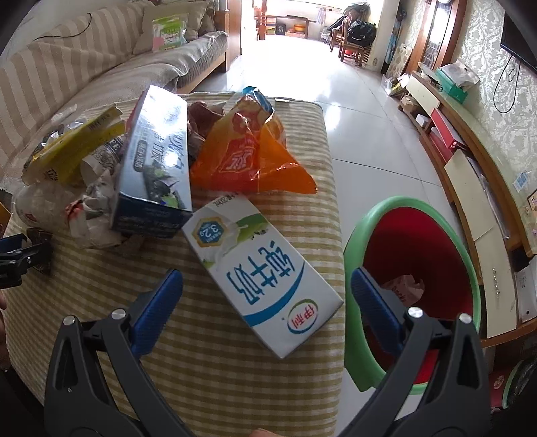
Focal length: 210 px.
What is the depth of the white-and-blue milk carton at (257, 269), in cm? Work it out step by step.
True span ≈ 5.1 cm
Opposite edges: (226, 299), (288, 241)
Span in the image = √((288 - 226)² + (299 - 241)²) = 85 px
Depth = focal length · true span / span in the image = 210 · 5.1 / 85 = 12.6 cm
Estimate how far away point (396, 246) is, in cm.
27.4
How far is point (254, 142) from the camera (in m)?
0.156
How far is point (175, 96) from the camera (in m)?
0.173
